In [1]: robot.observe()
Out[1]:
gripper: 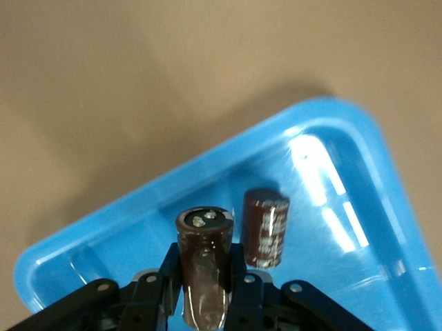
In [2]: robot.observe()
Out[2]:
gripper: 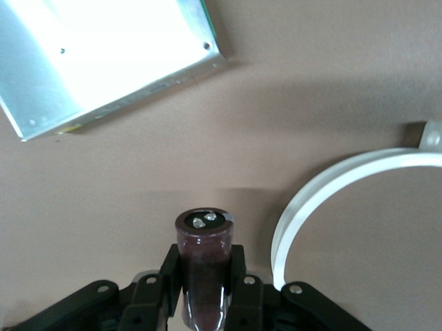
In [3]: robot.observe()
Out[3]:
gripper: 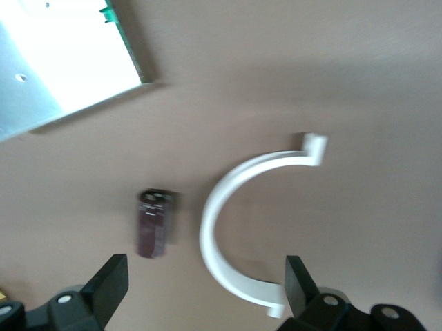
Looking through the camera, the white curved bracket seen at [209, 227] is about 0.25 meters away.
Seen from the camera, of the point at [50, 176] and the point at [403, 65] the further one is the point at [50, 176].
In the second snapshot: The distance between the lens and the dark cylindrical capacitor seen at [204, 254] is 0.13 meters.
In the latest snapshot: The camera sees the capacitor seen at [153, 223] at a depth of 0.24 meters.
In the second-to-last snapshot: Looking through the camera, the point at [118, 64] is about 0.14 meters away.
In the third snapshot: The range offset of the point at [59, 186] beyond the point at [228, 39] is 0.05 meters.
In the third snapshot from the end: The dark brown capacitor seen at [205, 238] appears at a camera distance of 0.12 meters.
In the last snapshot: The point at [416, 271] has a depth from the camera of 0.29 meters.
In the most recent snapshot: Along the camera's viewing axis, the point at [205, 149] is 0.24 meters out.
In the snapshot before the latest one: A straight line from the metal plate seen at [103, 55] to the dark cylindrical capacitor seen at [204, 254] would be 0.12 meters long.
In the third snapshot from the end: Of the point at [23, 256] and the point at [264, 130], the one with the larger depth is the point at [23, 256].
